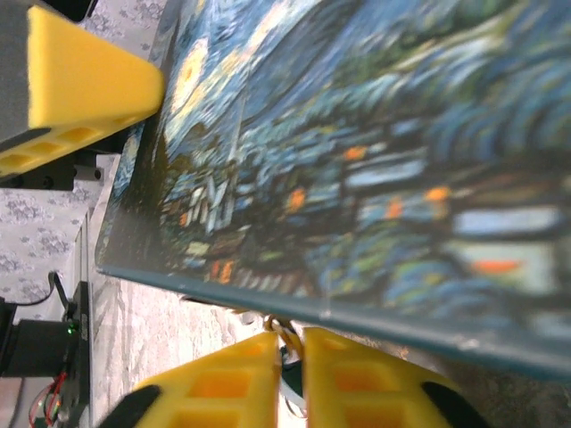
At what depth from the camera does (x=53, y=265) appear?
645mm

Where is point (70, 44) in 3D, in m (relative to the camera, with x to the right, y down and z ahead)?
(-0.065, -0.051, 0.103)

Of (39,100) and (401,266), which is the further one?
(39,100)

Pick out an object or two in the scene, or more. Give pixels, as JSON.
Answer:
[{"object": "key", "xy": [292, 369]}]

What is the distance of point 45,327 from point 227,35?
440mm

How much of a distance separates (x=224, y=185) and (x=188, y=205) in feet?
0.048

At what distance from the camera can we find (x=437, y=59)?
3.4 centimetres

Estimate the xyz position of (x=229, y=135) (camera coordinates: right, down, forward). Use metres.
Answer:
(-0.011, -0.015, 0.067)

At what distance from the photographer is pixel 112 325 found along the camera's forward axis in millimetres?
341

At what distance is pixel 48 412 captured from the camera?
0.386m

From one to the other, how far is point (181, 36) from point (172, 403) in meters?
0.113

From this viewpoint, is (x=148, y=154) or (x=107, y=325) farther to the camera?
(x=107, y=325)

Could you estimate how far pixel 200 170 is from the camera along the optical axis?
0.242ft

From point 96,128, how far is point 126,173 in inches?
0.80

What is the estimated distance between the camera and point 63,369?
389mm

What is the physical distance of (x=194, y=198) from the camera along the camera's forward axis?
0.072 meters

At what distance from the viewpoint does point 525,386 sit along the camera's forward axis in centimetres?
8.1

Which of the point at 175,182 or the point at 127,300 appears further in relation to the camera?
the point at 127,300
